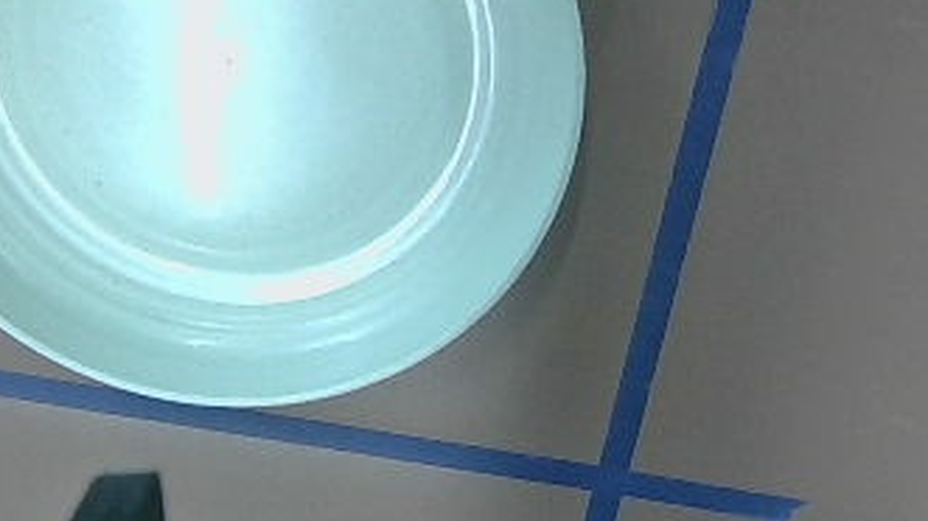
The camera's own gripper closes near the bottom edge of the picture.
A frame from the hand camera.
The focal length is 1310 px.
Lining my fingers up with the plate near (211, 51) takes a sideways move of 8.6 centimeters left.
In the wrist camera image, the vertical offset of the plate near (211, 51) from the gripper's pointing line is 3.2 centimeters up.
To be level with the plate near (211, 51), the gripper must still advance 21.6 centimeters.
